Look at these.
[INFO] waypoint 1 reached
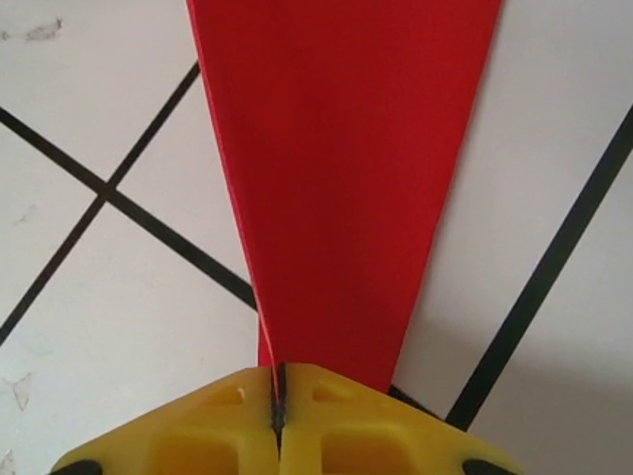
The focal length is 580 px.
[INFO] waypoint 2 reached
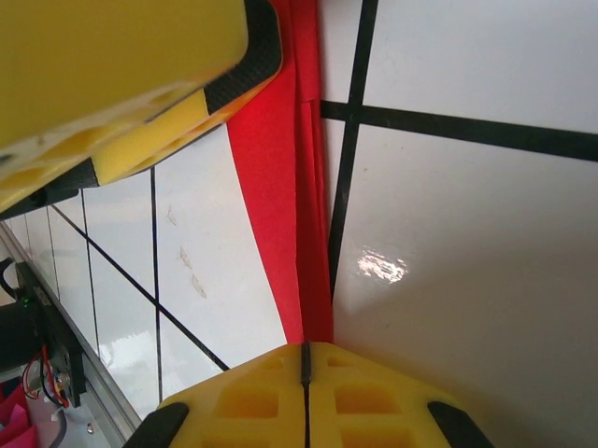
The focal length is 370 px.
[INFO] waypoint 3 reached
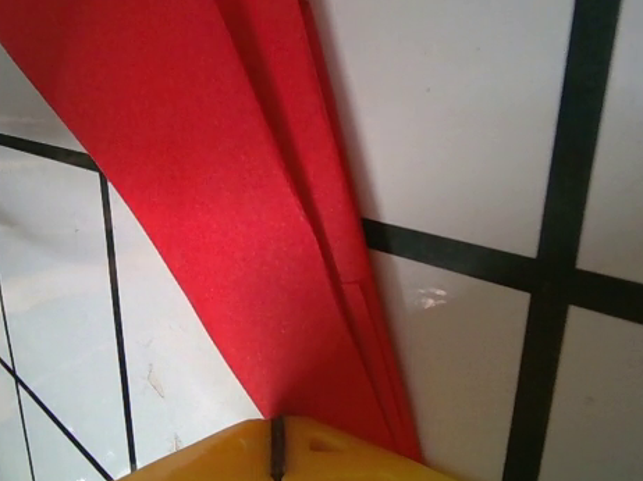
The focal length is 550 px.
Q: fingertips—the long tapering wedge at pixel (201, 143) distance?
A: 5.2 cm
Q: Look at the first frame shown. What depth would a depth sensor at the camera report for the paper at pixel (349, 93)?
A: 13.0 cm
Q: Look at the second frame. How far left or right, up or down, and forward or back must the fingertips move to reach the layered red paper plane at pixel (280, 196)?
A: left by 0.7 cm / up by 3.6 cm / forward by 2.4 cm
